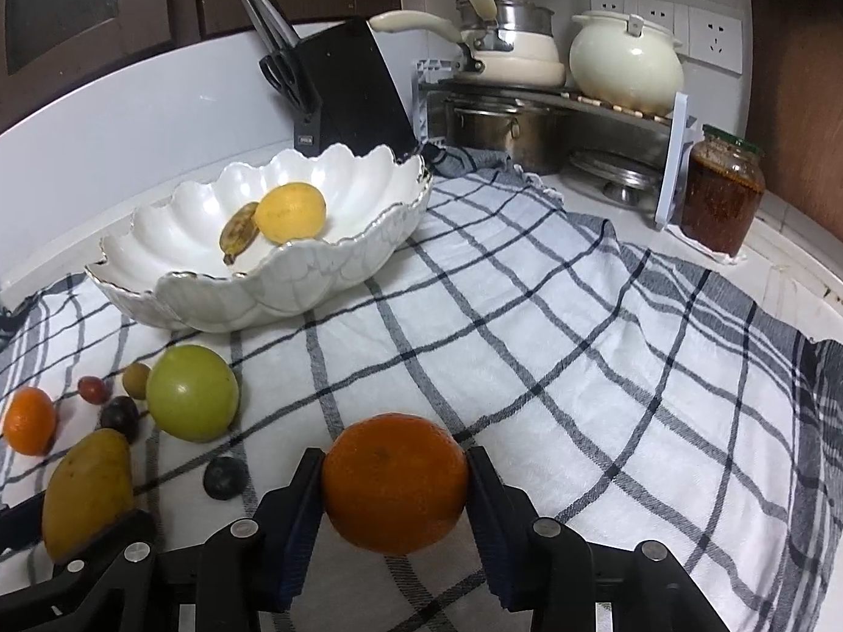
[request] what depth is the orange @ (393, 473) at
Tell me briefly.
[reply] 98 millimeters.
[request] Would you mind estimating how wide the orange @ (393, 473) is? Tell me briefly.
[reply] Something like 41 millimeters.
